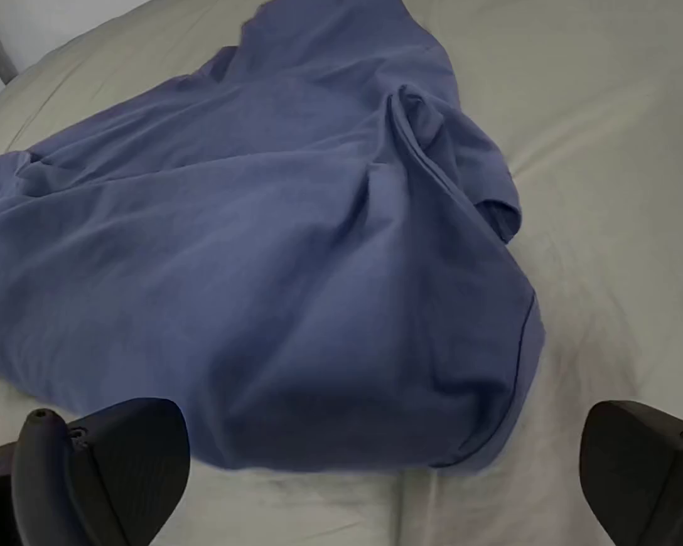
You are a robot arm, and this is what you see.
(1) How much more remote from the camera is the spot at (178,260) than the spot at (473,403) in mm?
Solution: 54 millimetres
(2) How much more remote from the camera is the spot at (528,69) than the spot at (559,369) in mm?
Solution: 80 millimetres
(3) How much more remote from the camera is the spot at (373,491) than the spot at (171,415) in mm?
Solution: 35 millimetres
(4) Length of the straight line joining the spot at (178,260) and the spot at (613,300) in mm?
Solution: 207 millimetres
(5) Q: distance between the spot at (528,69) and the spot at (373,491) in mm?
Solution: 271 millimetres
